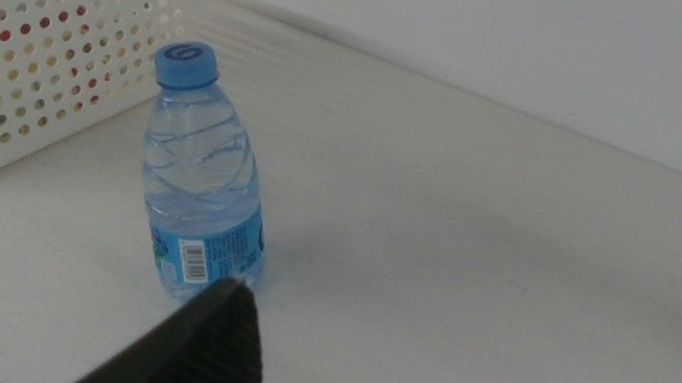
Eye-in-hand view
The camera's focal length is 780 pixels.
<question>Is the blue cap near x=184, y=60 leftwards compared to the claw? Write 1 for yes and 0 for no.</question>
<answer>1</answer>
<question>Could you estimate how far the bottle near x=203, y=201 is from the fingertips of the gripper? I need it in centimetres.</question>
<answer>35.4 centimetres.</answer>
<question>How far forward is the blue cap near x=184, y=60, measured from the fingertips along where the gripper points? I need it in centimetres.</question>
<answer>29.6 centimetres.</answer>
